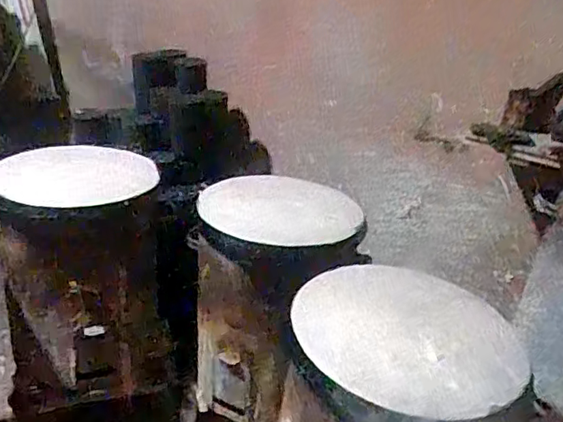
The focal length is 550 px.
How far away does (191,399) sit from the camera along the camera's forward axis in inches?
54.69

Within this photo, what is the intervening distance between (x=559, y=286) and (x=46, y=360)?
1172mm

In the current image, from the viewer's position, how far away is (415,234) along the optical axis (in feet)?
5.52

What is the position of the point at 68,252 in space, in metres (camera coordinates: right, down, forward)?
(-0.485, 0.094, 1.244)

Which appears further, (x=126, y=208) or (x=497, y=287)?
(x=497, y=287)

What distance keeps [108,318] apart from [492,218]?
1.06m

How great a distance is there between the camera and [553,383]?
1131 mm

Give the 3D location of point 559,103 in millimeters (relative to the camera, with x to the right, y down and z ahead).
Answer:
(679, -264, 1334)

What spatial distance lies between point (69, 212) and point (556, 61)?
1.20m

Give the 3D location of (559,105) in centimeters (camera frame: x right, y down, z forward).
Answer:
(67.8, -25.7, 133.2)

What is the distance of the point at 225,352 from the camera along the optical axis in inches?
48.49

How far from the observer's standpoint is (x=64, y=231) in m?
1.21

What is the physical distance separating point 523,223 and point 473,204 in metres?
0.14

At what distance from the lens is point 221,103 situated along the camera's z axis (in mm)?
1721

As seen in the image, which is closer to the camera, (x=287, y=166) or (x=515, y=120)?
(x=515, y=120)

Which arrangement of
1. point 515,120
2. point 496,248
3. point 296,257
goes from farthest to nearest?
point 496,248 → point 515,120 → point 296,257

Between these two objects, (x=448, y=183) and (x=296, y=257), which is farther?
(x=448, y=183)

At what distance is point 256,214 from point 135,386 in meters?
0.60

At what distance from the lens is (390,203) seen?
1.69 m

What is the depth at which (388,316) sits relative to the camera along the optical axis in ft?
2.96

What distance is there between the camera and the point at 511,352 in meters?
0.87

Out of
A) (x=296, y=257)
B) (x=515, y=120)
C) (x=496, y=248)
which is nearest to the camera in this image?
(x=296, y=257)

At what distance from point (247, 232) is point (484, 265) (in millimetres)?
800
